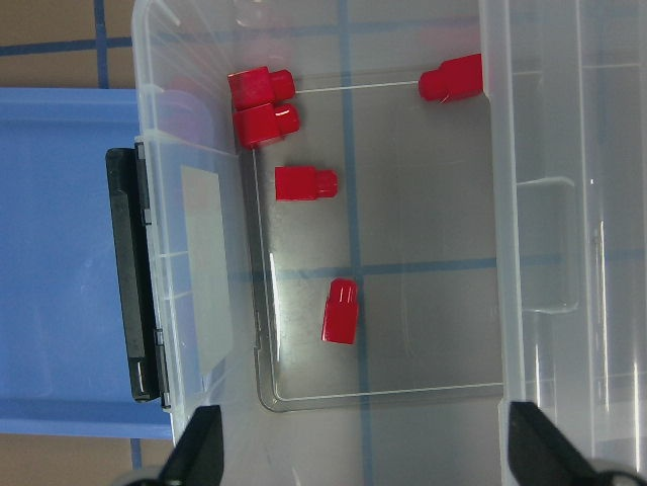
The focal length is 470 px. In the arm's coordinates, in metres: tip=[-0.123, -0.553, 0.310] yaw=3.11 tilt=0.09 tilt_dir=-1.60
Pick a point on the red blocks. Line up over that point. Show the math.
Red blocks: at (340, 310)
Where the gripper would land: (342, 299)
Offset right in the image ≈ -0.002 m
Offset up in the image ≈ -0.010 m
Image right, in the arm's axes = (cos(yaw), sin(yaw)) = (cos(3.11), sin(3.11)) = (-1.000, 0.032)
Image up, in the arm's axes = (-sin(yaw), cos(yaw)) = (-0.032, -1.000)
Move = offset right × image right + offset up × image up = -0.002 × (-1.000, 0.032) + (-0.010) × (-0.032, -1.000) = (0.002, 0.010) m
Goal = tip + move = (-0.123, -0.553) + (0.002, 0.010) = (-0.121, -0.543) m
Distance to move = √(0.002² + 0.010²) = 0.010 m
Already lined up (within 0.02 m)? 0.010 < 0.02, so yes
